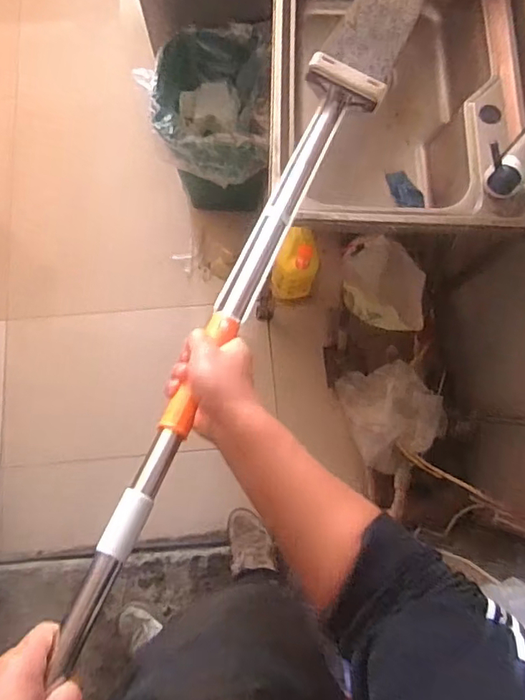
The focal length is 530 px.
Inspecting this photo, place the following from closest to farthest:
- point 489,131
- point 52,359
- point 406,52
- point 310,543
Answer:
point 310,543, point 489,131, point 406,52, point 52,359

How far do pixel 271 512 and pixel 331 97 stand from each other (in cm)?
62.7

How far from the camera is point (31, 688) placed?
400mm

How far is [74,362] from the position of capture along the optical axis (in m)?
1.611

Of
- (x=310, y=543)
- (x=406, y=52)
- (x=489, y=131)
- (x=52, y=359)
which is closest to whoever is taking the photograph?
(x=310, y=543)

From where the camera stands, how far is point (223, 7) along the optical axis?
1.216 m

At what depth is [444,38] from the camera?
3.575ft

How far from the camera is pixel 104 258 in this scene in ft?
5.424

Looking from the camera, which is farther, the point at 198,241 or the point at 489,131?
the point at 198,241

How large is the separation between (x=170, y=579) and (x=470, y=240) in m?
1.156

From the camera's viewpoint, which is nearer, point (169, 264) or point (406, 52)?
point (406, 52)

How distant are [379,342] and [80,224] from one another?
1006mm

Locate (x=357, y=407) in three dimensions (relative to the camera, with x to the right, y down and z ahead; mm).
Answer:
(265, 149, 1528)

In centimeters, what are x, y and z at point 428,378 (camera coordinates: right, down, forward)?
(47.9, 7.0, 157.4)

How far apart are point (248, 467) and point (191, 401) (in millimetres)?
85

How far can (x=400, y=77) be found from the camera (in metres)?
1.197

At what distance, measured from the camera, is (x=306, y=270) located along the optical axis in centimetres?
115.0

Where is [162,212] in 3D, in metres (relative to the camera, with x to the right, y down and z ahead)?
(-0.323, -0.448, 1.636)

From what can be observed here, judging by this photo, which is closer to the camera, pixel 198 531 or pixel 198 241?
pixel 198 531

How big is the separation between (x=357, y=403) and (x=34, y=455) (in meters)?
0.940

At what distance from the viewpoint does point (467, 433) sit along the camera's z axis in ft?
4.487

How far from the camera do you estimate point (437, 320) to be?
1530mm

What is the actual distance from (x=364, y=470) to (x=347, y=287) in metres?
0.538
